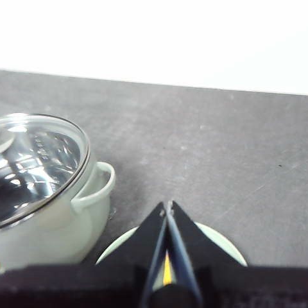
### What's the straight distance from the point at column 173, row 26 over to the steamer seen at column 54, row 219?
[a] 583 millimetres
[b] 348 millimetres
[a]

### What's the straight distance from the point at column 166, row 183 over to the point at column 282, row 167?
[a] 450 millimetres
[b] 210 millimetres
[c] 98 millimetres
[d] 966 millimetres
[b]

### What's the straight distance from the point at column 35, row 137 over to the point at column 6, row 63?
[a] 1557 millimetres
[b] 3307 millimetres
[c] 345 millimetres
[d] 733 millimetres
[d]

### What's the straight distance from the point at column 199, row 171 over to the point at column 215, row 70?
[a] 38 millimetres
[b] 345 millimetres
[c] 165 millimetres
[d] 79 millimetres
[b]

